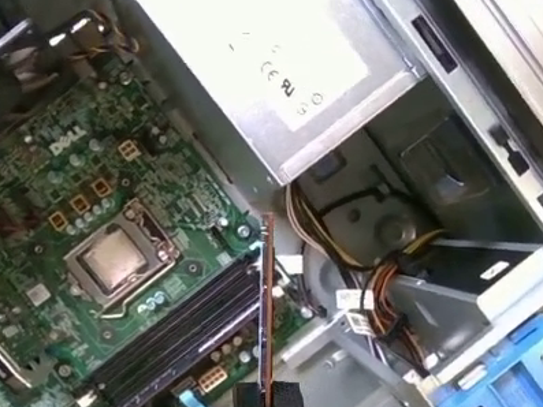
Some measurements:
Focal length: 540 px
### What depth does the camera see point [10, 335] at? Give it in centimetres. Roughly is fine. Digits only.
30

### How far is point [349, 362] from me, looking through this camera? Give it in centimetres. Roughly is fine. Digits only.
40

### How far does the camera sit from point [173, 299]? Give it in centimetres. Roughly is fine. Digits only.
37

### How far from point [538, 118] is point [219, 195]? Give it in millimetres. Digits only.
204

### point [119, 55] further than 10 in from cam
Yes.

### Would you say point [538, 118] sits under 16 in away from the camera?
Yes.

